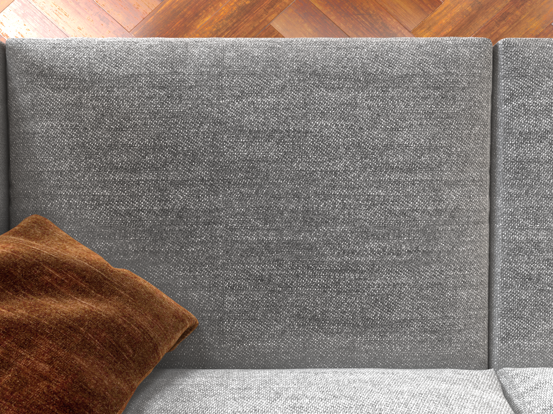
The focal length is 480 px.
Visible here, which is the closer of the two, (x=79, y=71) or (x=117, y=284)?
(x=117, y=284)

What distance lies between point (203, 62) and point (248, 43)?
0.40 feet

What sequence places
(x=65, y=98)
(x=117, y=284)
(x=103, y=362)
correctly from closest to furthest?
1. (x=103, y=362)
2. (x=117, y=284)
3. (x=65, y=98)

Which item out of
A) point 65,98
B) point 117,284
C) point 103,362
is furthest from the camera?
point 65,98

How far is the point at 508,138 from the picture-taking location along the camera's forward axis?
3.84ft

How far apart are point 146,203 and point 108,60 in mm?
360

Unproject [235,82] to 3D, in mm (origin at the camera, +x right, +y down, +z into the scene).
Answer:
(-100, -328, 1160)

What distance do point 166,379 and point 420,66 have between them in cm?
95

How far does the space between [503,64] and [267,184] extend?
2.13ft

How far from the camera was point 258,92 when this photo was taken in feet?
3.80

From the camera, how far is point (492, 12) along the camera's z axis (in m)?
1.52

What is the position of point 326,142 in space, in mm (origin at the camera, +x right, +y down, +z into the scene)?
(122, -182, 1154)

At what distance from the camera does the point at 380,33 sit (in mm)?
1533

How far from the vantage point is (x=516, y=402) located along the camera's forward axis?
108 cm

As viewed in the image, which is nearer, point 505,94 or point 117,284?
point 117,284

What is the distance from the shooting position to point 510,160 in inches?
46.1

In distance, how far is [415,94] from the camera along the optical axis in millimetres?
1153

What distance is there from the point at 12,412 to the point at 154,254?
0.45m

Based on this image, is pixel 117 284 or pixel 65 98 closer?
pixel 117 284

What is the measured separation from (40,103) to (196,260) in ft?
1.74

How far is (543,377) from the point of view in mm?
1100

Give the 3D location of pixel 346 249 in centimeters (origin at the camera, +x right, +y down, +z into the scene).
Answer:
(17, 8, 116)

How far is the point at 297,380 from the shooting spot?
1.08 metres
